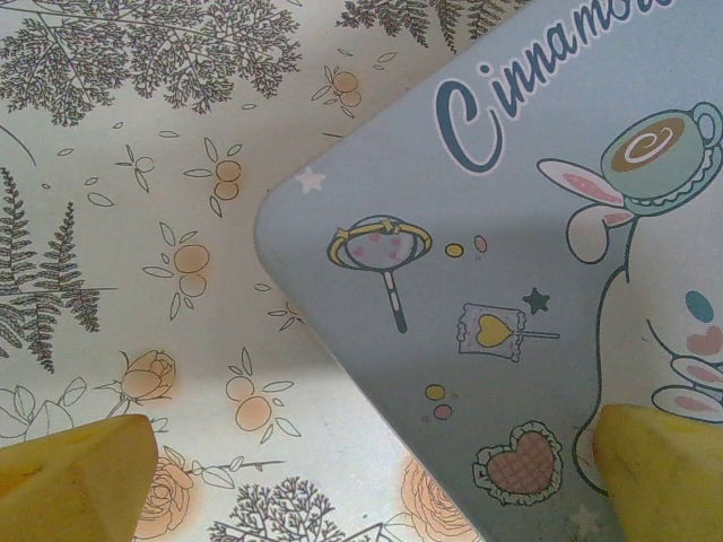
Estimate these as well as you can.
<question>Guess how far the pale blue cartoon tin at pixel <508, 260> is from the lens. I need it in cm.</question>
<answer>9.5 cm</answer>
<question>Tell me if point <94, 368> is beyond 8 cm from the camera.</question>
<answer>yes</answer>
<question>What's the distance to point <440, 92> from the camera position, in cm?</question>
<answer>9.9 cm</answer>
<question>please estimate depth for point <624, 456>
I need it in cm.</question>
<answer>8.4 cm</answer>
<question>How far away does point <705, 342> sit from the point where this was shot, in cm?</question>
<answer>9.8 cm</answer>
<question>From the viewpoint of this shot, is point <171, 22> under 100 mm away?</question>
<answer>no</answer>
